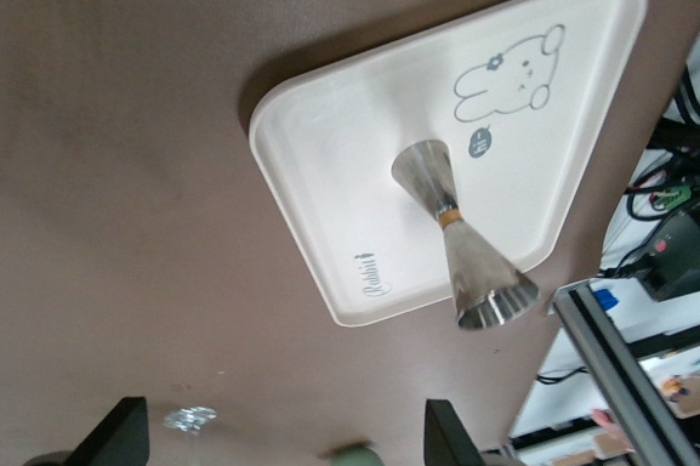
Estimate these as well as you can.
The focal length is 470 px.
Centering the claw on the metal jigger seen at (494,293) means moving it 10.5 centimeters right and 3.1 centimeters up.
Along where the gripper points, the separation between its tips and the metal jigger seen at (494,293) is 8.8 centimeters.
